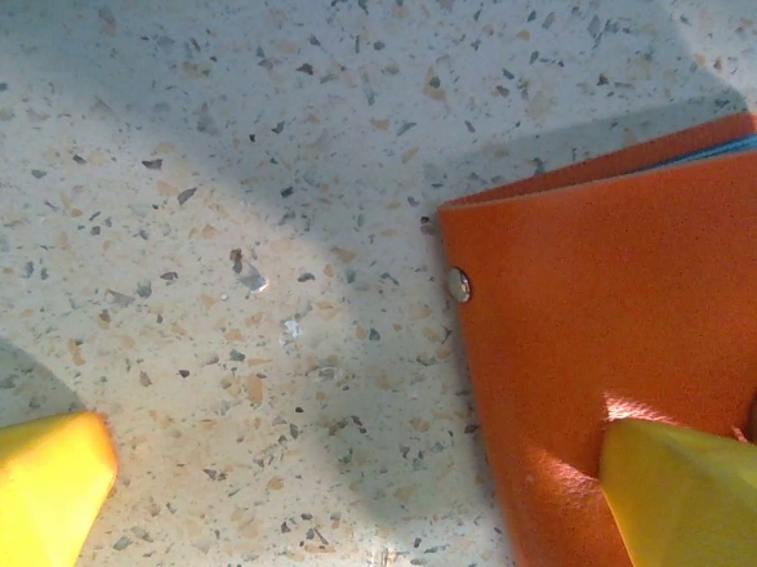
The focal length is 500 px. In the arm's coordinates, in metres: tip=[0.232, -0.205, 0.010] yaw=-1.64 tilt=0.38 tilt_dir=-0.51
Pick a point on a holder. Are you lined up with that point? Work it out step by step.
Holder: at (588, 324)
Going straight down, the gripper lands at: (347, 429)
Offset right in the image ≈ 0.040 m
Offset up in the image ≈ 0.023 m
Image right, in the arm's axes = (cos(yaw), sin(yaw)) = (cos(-1.64), sin(-1.64)) = (-0.069, -0.998)
Image up, in the arm's axes = (-sin(yaw), cos(yaw)) = (0.998, -0.069)
Move = offset right × image right + offset up × image up = 0.040 × (-0.069, -0.998) + 0.023 × (0.998, -0.069) = (0.020, -0.042) m
New position = tip + move = (0.232, -0.205) + (0.020, -0.042) = (0.252, -0.247) m
Length of the move = √(0.020² + (-0.042)²) = 0.047 m
Lined up (within 0.02 m)? 0.047 ≥ 0.02, so no
